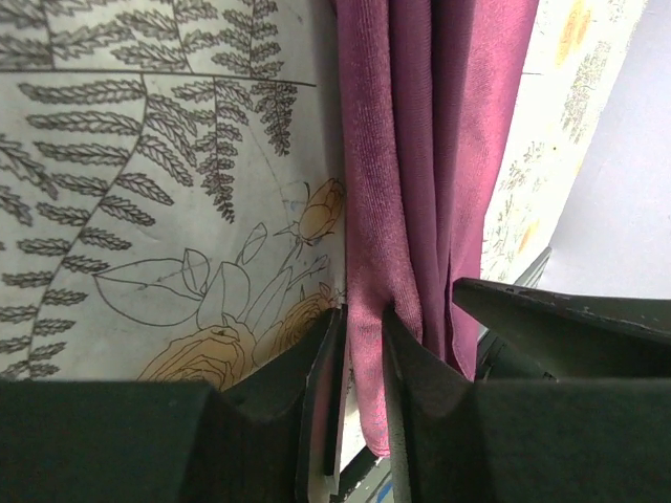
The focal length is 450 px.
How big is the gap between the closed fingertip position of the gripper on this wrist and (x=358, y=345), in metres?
0.02

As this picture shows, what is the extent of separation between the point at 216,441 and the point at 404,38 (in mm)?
96

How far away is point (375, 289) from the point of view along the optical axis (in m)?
0.14

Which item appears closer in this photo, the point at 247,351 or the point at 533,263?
the point at 247,351

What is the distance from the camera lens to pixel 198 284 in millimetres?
95

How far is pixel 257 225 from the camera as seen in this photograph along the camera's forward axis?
0.336ft

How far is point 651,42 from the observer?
56.9 centimetres

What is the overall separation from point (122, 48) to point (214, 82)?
0.66 inches

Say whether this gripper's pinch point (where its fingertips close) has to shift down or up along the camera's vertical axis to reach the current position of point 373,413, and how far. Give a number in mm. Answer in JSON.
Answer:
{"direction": "down", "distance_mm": 47}

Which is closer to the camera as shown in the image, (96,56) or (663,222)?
(96,56)

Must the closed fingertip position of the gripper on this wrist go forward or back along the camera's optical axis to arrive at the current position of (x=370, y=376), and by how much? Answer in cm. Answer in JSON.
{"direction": "forward", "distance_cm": 2.2}

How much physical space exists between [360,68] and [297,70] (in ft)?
0.05

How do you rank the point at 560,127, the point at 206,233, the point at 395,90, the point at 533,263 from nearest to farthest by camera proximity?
the point at 206,233 → the point at 395,90 → the point at 560,127 → the point at 533,263

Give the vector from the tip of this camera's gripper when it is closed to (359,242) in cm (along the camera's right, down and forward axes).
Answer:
(-0.1, -2.3, -1.8)

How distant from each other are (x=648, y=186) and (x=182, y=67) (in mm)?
725

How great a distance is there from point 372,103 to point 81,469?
94mm

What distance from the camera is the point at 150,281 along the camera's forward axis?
0.08 metres

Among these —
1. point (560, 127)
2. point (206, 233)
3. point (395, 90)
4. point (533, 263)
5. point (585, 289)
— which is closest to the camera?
point (206, 233)

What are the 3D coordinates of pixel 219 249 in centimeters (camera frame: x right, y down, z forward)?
(-2.4, 0.0, 9.6)

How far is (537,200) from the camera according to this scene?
0.41 m

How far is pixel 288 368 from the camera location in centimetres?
9.2

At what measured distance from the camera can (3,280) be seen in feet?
0.21

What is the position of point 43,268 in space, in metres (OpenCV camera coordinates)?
(-0.042, 0.003, 0.068)

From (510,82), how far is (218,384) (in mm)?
132

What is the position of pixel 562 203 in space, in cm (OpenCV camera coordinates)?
(31.0, -6.5, 59.4)

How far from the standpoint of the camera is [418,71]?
0.363 feet

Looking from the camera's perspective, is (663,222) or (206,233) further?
(663,222)
